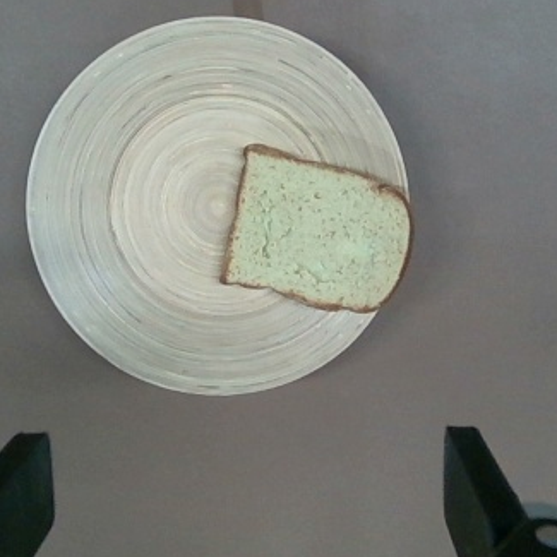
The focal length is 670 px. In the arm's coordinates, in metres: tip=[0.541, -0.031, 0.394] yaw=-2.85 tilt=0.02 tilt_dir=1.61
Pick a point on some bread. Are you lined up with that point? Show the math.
Bread: at (319, 230)
Going straight down, the gripper lands at: (283, 218)
Offset right in the image ≈ 0.028 m
Offset up in the image ≈ -0.008 m
Image right, in the arm's axes = (cos(yaw), sin(yaw)) = (cos(-2.85), sin(-2.85)) = (-0.958, -0.287)
Image up, in the arm's axes = (-sin(yaw), cos(yaw)) = (0.287, -0.958)
Move = offset right × image right + offset up × image up = 0.028 × (-0.958, -0.287) + (-0.008) × (0.287, -0.958) = (-0.029, 0.000) m
Goal = tip + move = (0.541, -0.031) + (-0.029, 0.000) = (0.512, -0.031) m
Distance to move = √((-0.029)² + 0.000²) = 0.029 m
Lined up (within 0.02 m)? 0.029 ≥ 0.02, so no
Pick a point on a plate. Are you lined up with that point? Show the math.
Plate: at (137, 156)
Going straight down, the gripper lands at: (283, 218)
Offset right in the image ≈ -0.119 m
Offset up in the image ≈ 0.050 m
Image right, in the arm's axes = (cos(yaw), sin(yaw)) = (cos(-2.85), sin(-2.85)) = (-0.958, -0.287)
Image up, in the arm's axes = (-sin(yaw), cos(yaw)) = (0.287, -0.958)
Move = offset right × image right + offset up × image up = -0.119 × (-0.958, -0.287) + 0.050 × (0.287, -0.958) = (0.128, -0.014) m
Goal = tip + move = (0.541, -0.031) + (0.128, -0.014) = (0.669, -0.045) m
Distance to move = √(0.128² + (-0.014)²) = 0.129 m
Lined up (within 0.02 m)? 0.129 ≥ 0.02, so no
